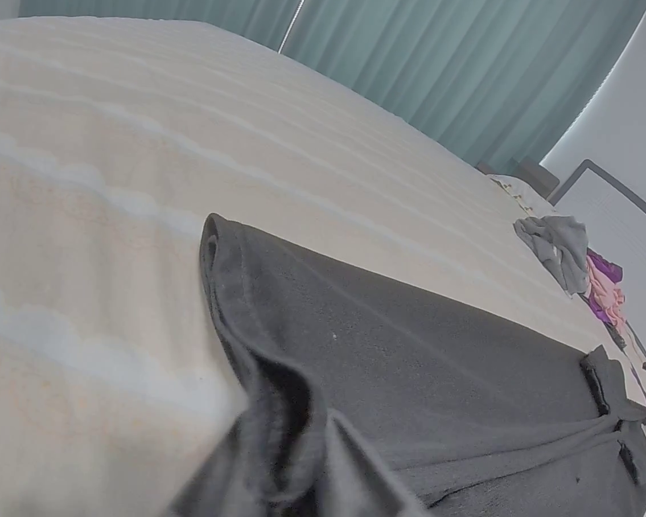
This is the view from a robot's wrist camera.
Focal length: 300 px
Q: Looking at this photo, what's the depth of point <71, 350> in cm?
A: I'd say 6.8cm.
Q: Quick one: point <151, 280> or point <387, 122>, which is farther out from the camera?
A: Point <387, 122>.
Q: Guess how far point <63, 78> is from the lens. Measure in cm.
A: The depth is 16.6cm.
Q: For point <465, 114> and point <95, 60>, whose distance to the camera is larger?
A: I think point <465, 114>.
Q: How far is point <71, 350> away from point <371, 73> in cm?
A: That's roughly 162.1cm.
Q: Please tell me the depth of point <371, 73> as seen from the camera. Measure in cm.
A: It's roughly 133.9cm from the lens.
